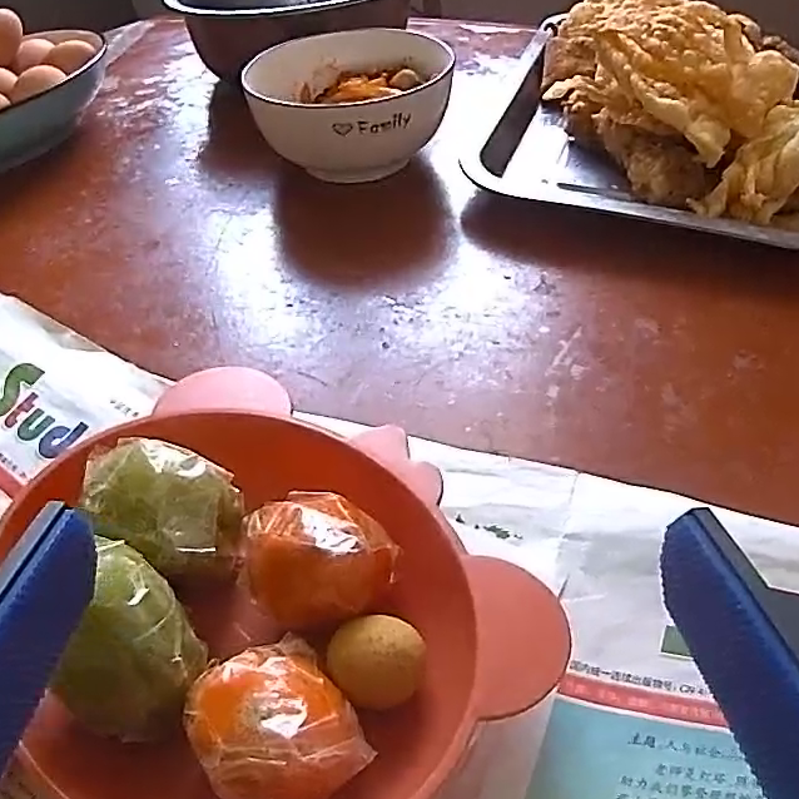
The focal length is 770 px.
I'm trying to figure out the layout here. Is the metal tray near (527, 160) on the left or the right of the white bowl near (333, 138) in the photo?
[A] right
[B] left
Answer:
[A]
To end up at the white bowl near (333, 138), should the orange bowl near (494, 624) be nudged left or right?
[A] right
[B] left
Answer:
[B]
Is the white bowl near (333, 138) wider than 9 inches across?
[A] Yes
[B] No
Answer:
[B]
depth check: moving the white bowl near (333, 138) to the orange bowl near (494, 624), does it go closer to the camera or farther from it?
[A] closer
[B] farther
Answer:
[A]
is the metal tray near (527, 160) down or up from the steel mixing bowl near (236, 19) in the frame
[A] up
[B] down
Answer:
[B]
